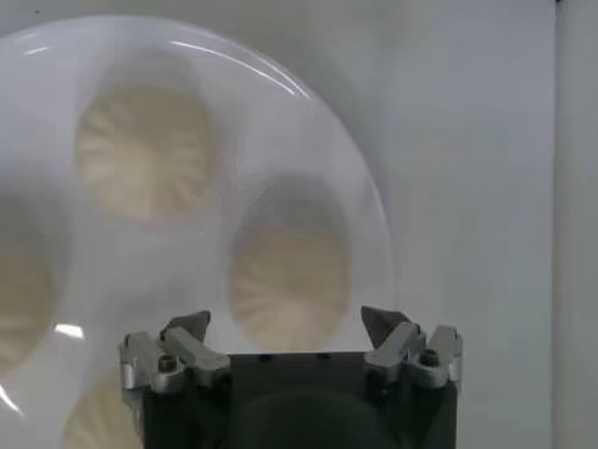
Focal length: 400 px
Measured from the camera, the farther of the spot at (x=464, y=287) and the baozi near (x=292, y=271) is the spot at (x=464, y=287).
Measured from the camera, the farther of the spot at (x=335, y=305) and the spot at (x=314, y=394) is the spot at (x=335, y=305).
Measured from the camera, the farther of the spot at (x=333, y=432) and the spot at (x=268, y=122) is the spot at (x=268, y=122).
